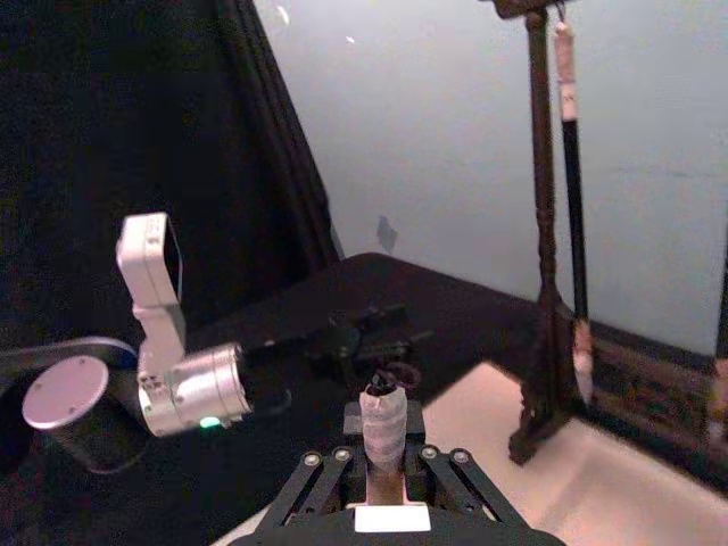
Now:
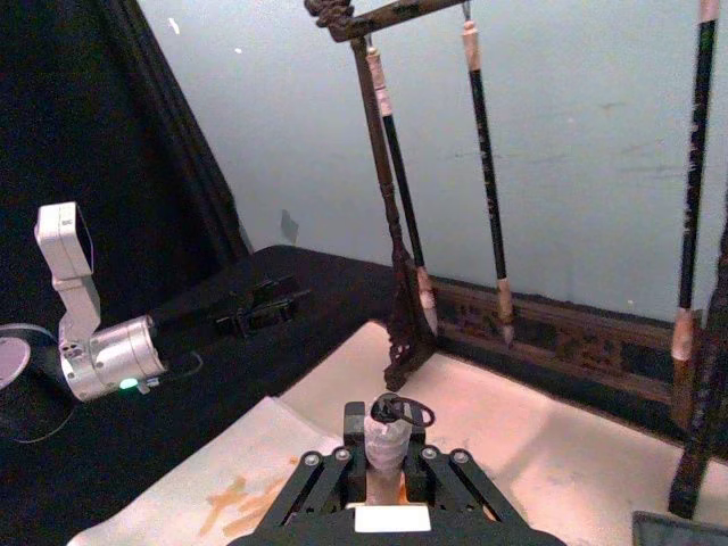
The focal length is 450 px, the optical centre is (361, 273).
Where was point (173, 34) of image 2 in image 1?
[281, 23]
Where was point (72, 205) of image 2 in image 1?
[161, 217]
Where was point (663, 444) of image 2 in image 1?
out of view
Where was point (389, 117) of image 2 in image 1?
[573, 122]
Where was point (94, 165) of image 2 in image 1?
[195, 160]
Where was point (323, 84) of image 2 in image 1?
[448, 79]
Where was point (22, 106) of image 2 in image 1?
[133, 98]
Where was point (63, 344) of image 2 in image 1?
[142, 374]
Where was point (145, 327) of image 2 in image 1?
[232, 358]
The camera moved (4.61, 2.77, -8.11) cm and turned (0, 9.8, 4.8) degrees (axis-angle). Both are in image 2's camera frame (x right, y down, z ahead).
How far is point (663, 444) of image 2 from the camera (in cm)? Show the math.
Match in image 1: out of view, so can't triangulate
Depth by eye ≈ 33.8 cm
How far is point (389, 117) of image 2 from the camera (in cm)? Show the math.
Match in image 1: (573, 122)
Lens distortion: small
Corrected for the turn = (573, 122) rotated by (0, -9.8, -4.8) degrees = (473, 118)
Disparity in x = 473 - 389 = 84 px
Pixels from centre = 473 - 361 = 112 px
Depth = (focal length · move right - pixels from centre · move ahead) / disparity = (450 · 4.61 - 112 · (-8.11)) / 84 = (2074.5 - (-908.32)) / 84 = 2982.82 / 84 = 35.5 cm
